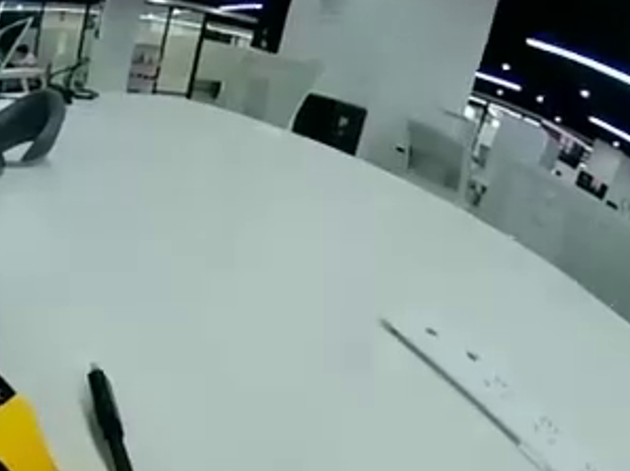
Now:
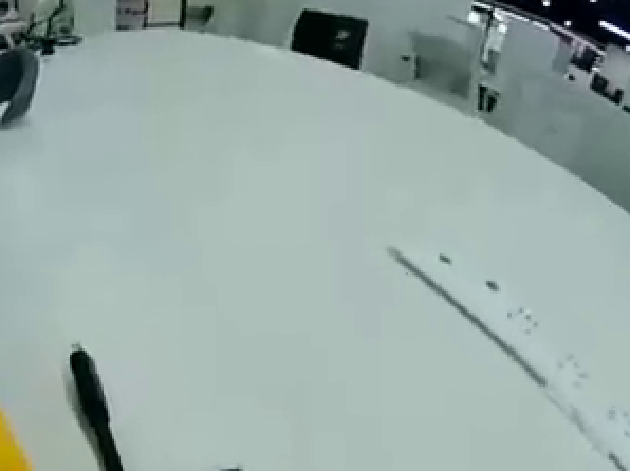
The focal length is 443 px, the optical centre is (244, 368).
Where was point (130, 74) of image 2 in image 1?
[144, 135]
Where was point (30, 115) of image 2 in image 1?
[51, 157]
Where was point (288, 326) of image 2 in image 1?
[290, 374]
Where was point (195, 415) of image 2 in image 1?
[205, 440]
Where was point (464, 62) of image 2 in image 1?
[455, 155]
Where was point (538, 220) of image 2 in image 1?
[517, 304]
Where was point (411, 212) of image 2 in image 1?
[401, 289]
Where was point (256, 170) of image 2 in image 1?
[262, 238]
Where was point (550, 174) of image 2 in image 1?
[531, 263]
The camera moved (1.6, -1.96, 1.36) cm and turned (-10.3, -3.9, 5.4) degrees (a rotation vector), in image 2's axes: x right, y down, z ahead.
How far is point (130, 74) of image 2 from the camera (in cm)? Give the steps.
Match in image 1: (144, 135)
Lens distortion: too large to triangulate
Estimated depth ~ 57.5 cm
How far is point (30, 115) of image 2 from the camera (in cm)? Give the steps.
Match in image 1: (51, 157)
Lens distortion: too large to triangulate
Estimated depth ~ 42.3 cm
